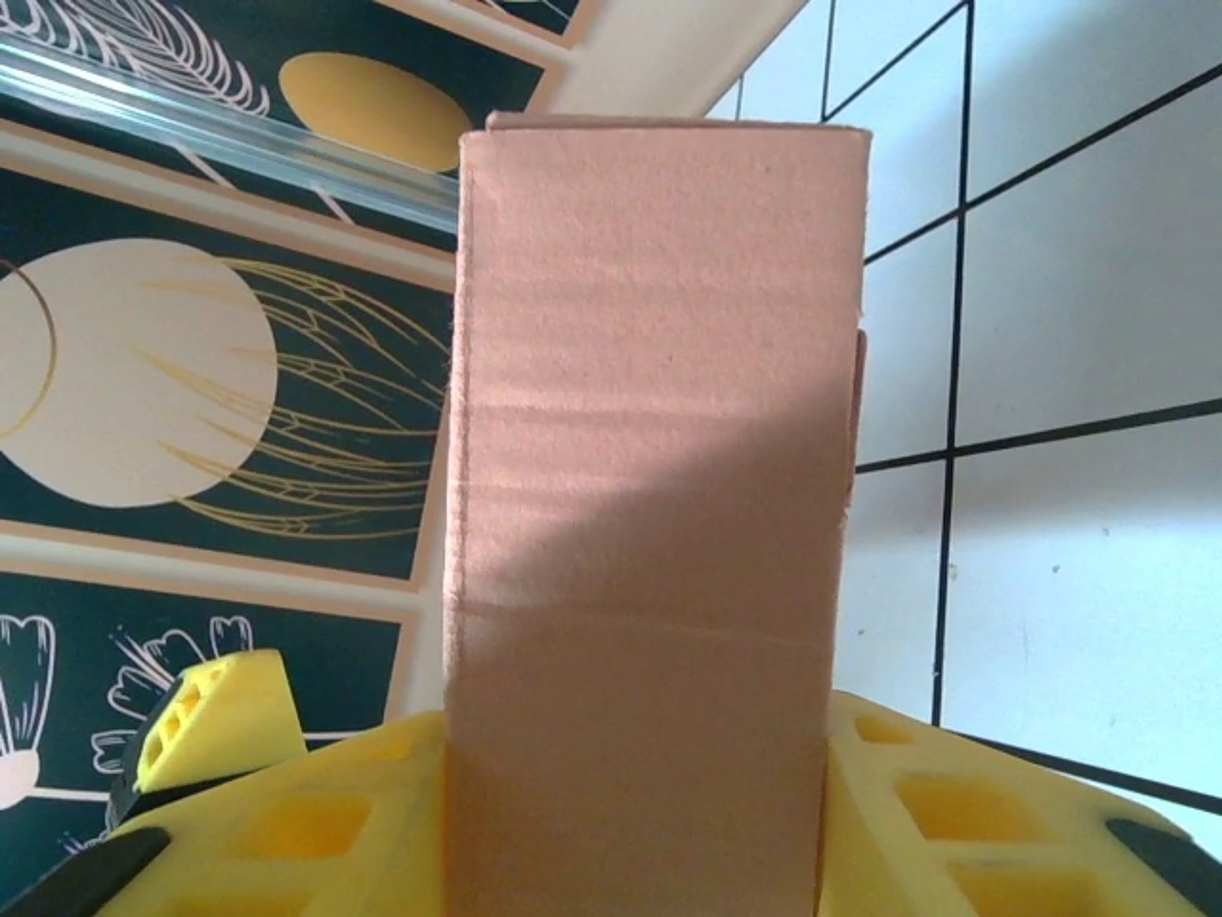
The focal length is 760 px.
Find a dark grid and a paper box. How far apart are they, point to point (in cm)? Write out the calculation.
Dark grid: pixel (1159, 791), depth ≈ 19.2 cm
Paper box: pixel (655, 396), depth ≈ 7.7 cm
Difference in the image plane ≈ 16.4 cm
Depth difference = 19.2 − 7.7 = 11.5 cm
Distance = √(difference in the image plane² + depth difference²) = √(16.4² + 11.5²) = 20.0 cm
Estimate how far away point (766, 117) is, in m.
0.472
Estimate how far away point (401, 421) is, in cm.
77.9
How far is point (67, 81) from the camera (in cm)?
68.2
